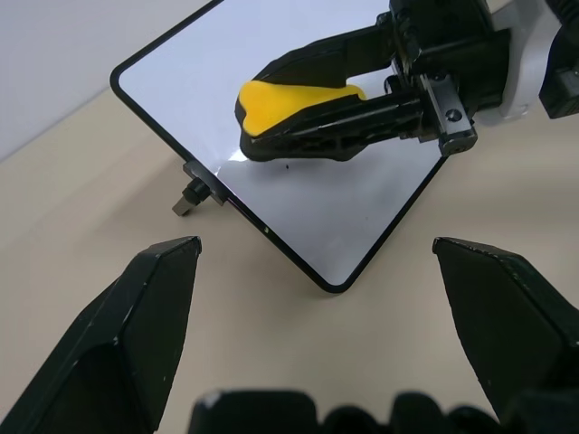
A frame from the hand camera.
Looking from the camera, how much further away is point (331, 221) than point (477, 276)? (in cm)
15.1
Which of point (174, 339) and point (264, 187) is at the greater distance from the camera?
point (264, 187)
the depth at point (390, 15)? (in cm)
16.2
